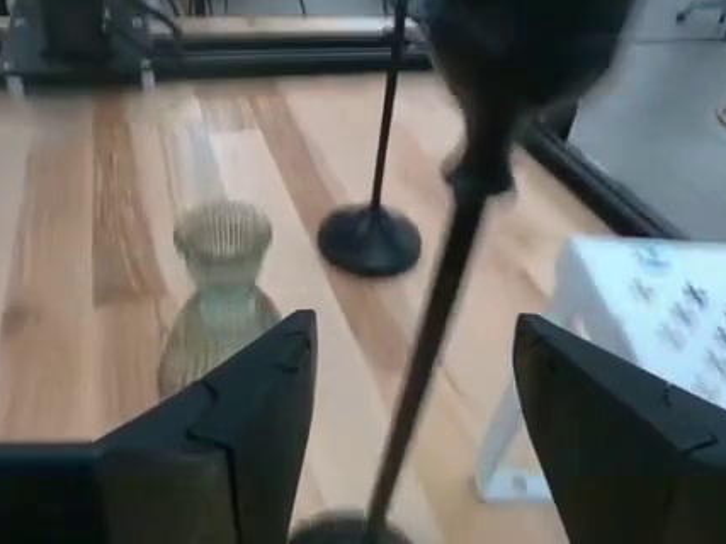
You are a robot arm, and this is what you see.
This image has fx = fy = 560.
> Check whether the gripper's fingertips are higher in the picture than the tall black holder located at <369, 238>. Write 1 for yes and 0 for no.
0
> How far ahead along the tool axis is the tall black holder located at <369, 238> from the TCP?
Roughly 23.6 cm
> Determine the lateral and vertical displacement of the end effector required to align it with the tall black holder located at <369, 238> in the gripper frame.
Left: 0.8 cm; down: 6.7 cm
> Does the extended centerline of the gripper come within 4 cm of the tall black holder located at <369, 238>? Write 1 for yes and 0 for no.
0
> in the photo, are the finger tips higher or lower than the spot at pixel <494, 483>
Higher
